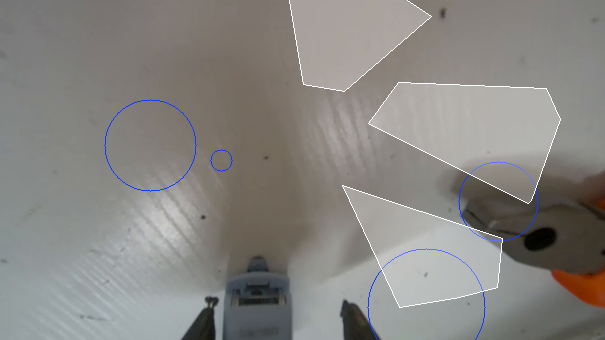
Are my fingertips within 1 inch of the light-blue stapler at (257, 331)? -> Yes.
